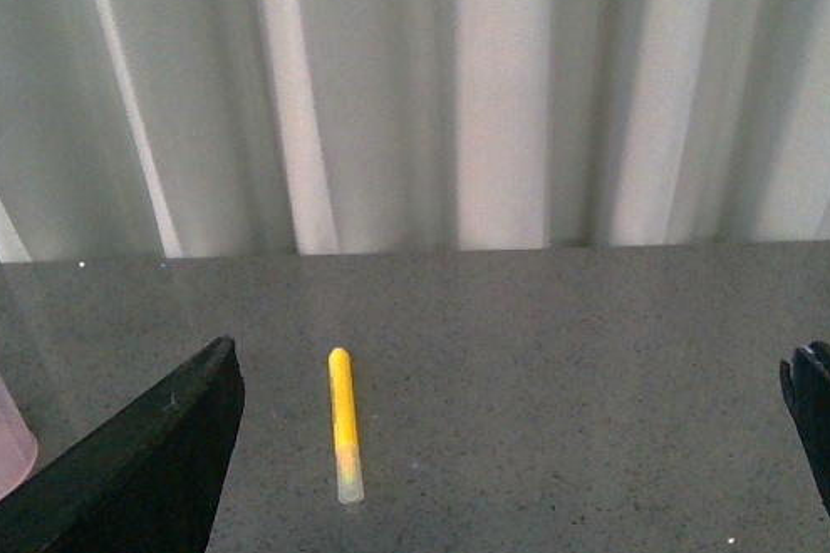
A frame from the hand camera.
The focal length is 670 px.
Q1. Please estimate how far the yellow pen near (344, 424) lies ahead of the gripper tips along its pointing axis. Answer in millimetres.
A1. about 246 millimetres

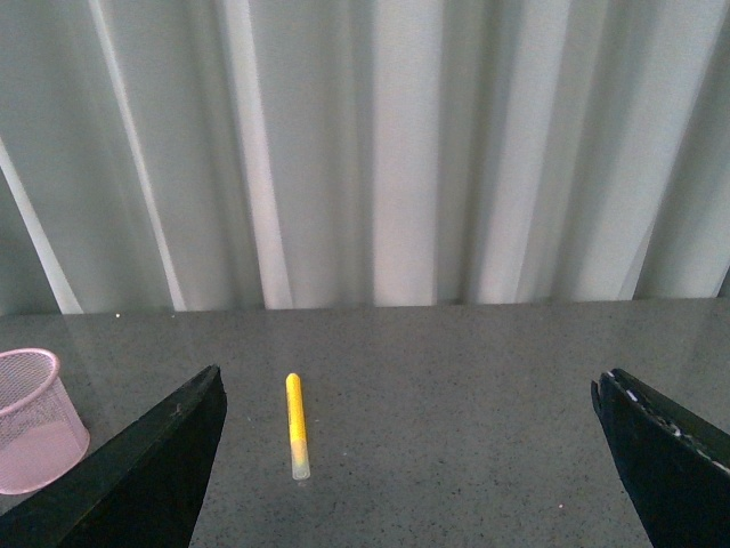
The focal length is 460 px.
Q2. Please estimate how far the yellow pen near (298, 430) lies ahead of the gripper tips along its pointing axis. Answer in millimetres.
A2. about 238 millimetres

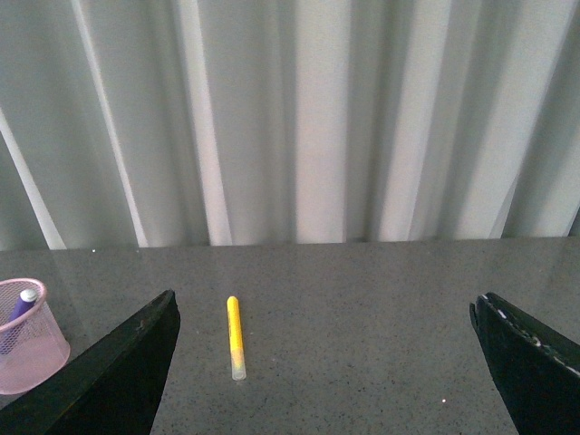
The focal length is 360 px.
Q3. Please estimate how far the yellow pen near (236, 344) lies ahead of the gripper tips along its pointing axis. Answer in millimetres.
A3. about 236 millimetres

